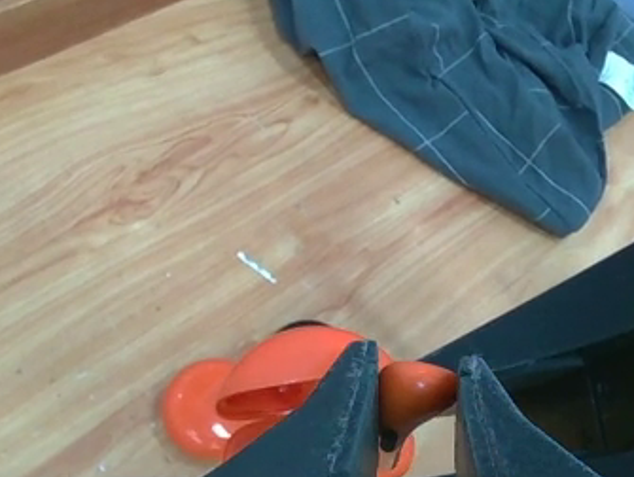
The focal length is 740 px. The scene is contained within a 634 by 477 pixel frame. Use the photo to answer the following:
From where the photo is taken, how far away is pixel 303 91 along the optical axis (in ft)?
1.639

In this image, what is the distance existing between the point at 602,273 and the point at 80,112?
0.343 meters

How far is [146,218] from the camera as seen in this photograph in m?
0.418

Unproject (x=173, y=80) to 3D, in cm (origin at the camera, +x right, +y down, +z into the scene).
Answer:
(-8.6, -9.6, 47.2)

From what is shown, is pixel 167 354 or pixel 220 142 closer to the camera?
pixel 167 354

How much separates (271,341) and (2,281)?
0.785 feet

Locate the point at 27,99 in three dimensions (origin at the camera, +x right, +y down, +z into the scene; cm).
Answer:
(-15.7, -7.6, 43.5)

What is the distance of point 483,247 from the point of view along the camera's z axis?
478 millimetres

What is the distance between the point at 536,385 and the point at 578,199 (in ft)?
1.012

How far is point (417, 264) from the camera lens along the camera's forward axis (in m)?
0.455

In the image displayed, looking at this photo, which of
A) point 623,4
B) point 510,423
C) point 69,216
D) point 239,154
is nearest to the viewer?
point 510,423

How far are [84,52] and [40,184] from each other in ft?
0.320

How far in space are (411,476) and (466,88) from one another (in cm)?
26.8

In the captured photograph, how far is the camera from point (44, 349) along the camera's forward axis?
367mm

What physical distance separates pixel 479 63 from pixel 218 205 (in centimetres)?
21.4

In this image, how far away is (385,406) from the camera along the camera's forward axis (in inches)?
5.52

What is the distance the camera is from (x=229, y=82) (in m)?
0.484

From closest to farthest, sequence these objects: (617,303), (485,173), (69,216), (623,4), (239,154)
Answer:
1. (617,303)
2. (69,216)
3. (239,154)
4. (485,173)
5. (623,4)

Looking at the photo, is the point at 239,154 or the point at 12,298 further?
the point at 239,154

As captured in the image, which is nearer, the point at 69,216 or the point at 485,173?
the point at 69,216

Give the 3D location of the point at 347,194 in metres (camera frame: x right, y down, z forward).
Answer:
(0.020, -0.028, 0.467)

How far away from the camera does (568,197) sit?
1.606ft

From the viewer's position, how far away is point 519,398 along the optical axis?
0.220 meters
